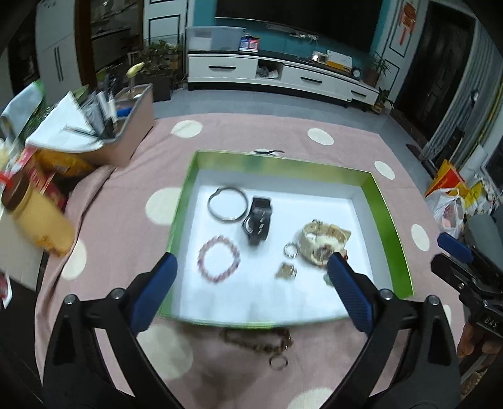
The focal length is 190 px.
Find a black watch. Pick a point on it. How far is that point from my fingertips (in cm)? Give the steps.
Where the fingertips would meet: at (250, 249), depth ≈ 13.1 cm
Black watch: at (258, 224), depth ≈ 20.8 cm
Ahead = object depth − fingertip depth = 20.8 − 13.1 = 7.7 cm
Right of the fingertips ≈ 0.8 cm
Down from the fingertips ≈ -0.8 cm
Straight-line distance = √(ahead² + right² + down²) = √(7.7² + 0.8² + (-0.8)²) = 7.8 cm
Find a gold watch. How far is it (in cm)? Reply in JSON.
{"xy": [324, 241], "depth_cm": 21.7}
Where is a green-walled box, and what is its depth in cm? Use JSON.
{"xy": [390, 226], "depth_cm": 21.8}
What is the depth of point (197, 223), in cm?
25.9
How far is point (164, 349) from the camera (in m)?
0.15
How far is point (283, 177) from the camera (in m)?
0.28
